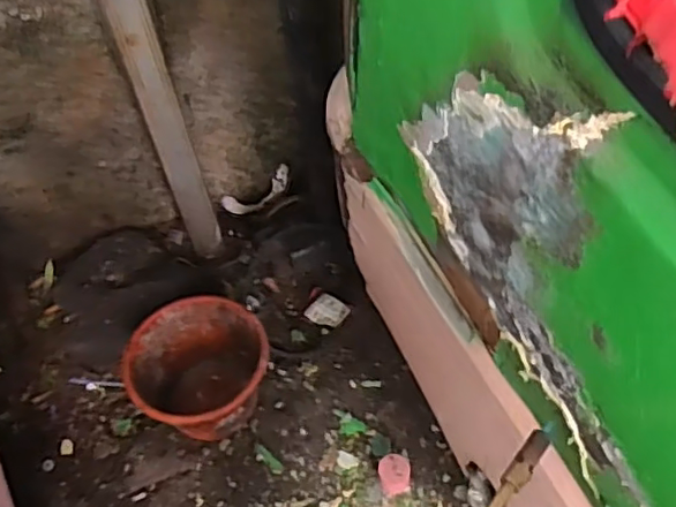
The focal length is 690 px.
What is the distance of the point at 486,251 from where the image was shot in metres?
0.562

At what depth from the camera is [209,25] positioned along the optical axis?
1.327m

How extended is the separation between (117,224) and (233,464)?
62.0cm

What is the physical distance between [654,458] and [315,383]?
3.494 feet

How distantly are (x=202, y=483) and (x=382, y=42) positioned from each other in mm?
1054

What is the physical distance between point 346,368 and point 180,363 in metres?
0.354

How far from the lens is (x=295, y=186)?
5.564 ft

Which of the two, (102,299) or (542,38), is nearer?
(542,38)

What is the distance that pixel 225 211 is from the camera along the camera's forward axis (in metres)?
1.699

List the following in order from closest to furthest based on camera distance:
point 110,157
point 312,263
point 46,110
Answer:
point 46,110
point 110,157
point 312,263

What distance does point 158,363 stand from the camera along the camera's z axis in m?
1.437

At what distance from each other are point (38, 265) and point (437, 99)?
1.252 m

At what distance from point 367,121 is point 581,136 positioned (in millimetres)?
344

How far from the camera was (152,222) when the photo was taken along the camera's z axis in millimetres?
1659

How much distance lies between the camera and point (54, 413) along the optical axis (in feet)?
4.788

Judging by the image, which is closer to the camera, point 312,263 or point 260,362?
point 260,362

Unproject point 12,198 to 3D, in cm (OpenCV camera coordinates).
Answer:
(-65.2, -11.0, 138.9)

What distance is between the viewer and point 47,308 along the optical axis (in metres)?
1.485

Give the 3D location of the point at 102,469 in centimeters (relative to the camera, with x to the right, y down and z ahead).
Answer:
(-47.3, 43.3, 139.1)

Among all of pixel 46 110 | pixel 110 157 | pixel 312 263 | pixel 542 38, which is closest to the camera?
pixel 542 38

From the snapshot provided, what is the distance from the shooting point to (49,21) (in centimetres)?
116.5

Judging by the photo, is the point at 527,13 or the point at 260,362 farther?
the point at 260,362

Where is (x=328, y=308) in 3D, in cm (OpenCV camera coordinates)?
(-2.2, 12.4, 156.7)
